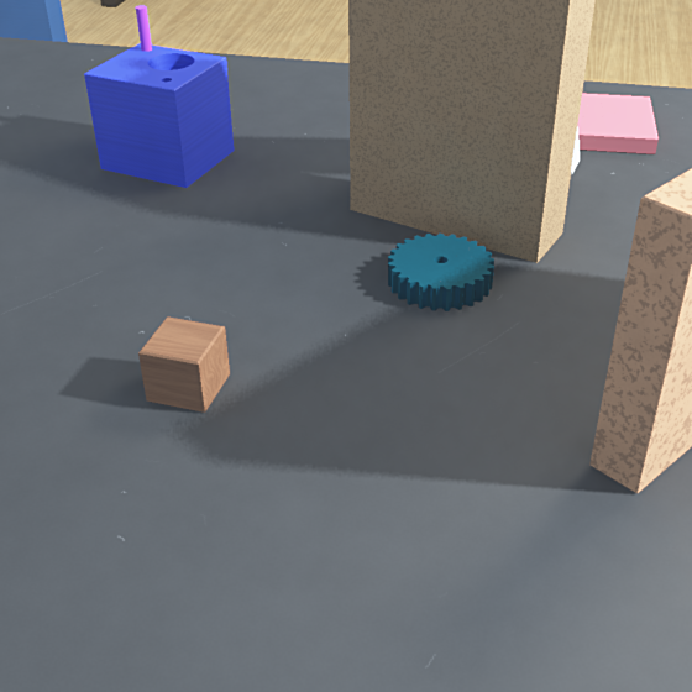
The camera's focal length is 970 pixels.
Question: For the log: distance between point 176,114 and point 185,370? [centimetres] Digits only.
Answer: 21.4

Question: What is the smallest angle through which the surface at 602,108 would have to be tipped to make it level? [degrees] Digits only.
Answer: 0

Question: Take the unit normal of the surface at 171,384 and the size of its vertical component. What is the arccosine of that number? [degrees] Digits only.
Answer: 90

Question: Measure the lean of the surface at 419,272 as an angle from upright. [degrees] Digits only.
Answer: 90

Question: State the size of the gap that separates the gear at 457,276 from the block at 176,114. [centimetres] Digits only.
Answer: 15.4

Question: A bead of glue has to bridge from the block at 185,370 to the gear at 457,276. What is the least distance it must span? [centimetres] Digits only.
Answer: 10.0

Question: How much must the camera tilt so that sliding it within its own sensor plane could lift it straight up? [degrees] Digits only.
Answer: 37

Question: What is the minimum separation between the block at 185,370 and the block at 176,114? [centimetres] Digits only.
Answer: 17.7

